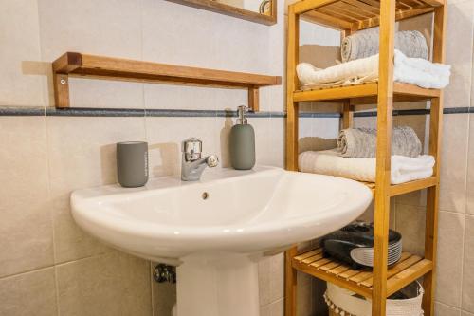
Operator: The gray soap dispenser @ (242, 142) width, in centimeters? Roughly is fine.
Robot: 6 cm
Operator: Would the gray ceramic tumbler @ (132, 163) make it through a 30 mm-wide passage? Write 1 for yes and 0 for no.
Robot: 0
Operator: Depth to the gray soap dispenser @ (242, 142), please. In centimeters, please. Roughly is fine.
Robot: 117 cm
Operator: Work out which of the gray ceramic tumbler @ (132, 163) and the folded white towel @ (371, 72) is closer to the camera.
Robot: The gray ceramic tumbler
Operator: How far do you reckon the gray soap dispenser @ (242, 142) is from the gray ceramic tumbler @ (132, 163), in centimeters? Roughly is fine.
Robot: 32 cm
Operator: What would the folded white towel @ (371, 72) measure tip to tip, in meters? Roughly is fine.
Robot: 0.41 m
